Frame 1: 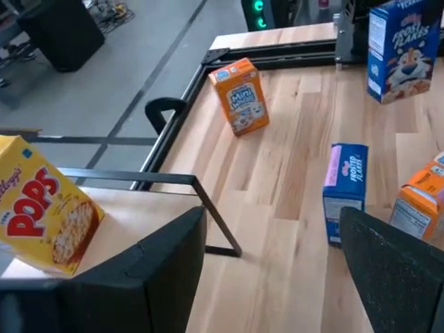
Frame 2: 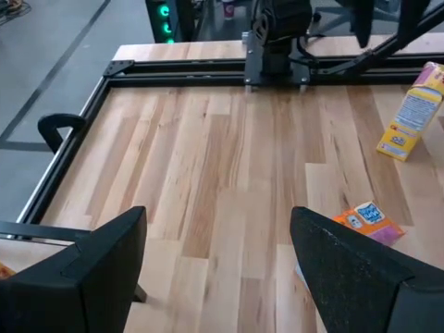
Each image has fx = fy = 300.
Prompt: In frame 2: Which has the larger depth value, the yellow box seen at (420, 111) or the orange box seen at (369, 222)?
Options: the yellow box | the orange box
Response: the yellow box

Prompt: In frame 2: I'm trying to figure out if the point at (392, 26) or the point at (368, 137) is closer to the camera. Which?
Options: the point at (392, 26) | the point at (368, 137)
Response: the point at (368, 137)

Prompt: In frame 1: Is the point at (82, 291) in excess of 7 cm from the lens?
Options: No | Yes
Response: No

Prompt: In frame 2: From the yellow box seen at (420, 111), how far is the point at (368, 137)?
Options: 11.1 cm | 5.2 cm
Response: 11.1 cm

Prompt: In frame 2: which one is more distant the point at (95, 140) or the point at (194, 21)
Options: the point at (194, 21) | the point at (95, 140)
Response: the point at (194, 21)

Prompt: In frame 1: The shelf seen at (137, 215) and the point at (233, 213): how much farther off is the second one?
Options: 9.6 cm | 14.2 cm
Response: 14.2 cm

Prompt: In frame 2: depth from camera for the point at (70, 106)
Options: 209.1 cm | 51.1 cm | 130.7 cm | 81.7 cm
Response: 209.1 cm

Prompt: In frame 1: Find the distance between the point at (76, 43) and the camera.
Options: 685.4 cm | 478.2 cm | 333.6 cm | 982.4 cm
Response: 333.6 cm

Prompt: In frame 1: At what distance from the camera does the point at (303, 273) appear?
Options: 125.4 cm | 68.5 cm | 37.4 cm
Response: 37.4 cm

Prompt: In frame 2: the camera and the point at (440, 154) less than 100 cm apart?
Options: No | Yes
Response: Yes

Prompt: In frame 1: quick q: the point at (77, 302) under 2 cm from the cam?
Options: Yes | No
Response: No

